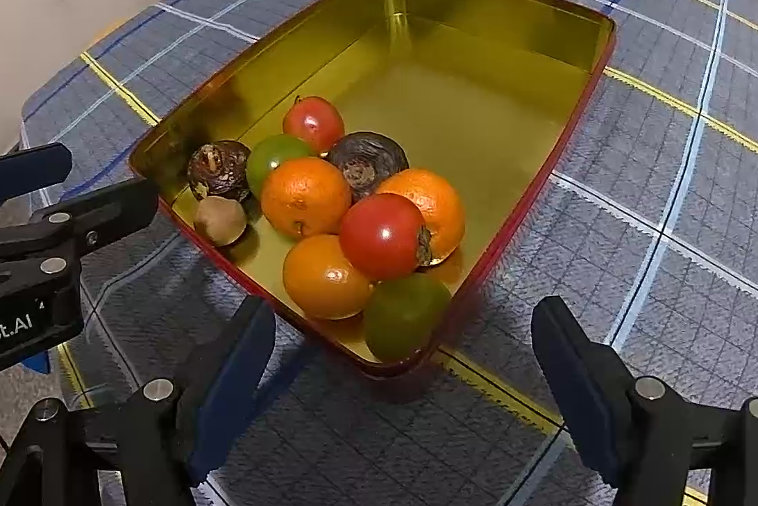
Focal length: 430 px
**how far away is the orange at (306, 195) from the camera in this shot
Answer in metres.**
0.167 metres

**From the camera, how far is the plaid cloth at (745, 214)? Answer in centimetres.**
18.3 centimetres

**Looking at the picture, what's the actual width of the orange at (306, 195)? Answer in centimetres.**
3.9 centimetres

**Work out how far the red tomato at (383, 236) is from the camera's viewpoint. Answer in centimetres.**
14.1 centimetres

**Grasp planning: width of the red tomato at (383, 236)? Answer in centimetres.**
3.1 centimetres

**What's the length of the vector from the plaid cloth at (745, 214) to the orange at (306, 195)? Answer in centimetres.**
23.4 centimetres

